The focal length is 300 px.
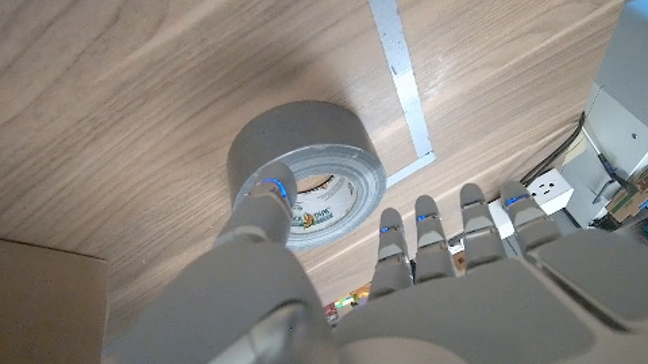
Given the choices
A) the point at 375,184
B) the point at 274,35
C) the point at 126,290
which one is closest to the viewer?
the point at 274,35

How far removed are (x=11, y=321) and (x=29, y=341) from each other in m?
0.018

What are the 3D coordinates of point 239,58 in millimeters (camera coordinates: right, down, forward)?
(-55, -76, 218)

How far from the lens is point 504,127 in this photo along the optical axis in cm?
34.9

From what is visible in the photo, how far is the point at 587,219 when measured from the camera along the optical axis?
1.691 m

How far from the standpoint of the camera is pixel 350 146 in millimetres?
232

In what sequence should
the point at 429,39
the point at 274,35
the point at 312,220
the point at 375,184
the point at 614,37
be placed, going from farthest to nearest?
the point at 614,37 → the point at 312,220 → the point at 375,184 → the point at 429,39 → the point at 274,35

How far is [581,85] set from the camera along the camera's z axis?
0.332 m

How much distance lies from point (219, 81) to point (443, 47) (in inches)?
7.07

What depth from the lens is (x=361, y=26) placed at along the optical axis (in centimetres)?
22.1

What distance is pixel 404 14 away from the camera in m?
0.221

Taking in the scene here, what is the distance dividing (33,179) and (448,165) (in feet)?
1.298

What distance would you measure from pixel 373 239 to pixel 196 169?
0.285 meters

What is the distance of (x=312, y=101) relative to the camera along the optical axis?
0.254 metres

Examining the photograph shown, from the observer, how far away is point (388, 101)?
0.905 ft

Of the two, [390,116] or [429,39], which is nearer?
[429,39]

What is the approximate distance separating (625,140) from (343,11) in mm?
1641

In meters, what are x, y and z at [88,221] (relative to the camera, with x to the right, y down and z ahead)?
(-0.202, 0.033, 0.286)

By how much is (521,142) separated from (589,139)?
4.729 ft

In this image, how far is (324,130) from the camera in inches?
9.25

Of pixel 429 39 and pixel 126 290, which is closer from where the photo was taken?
pixel 429 39

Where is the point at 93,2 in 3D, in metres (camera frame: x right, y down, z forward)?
(-0.119, -0.086, 0.180)
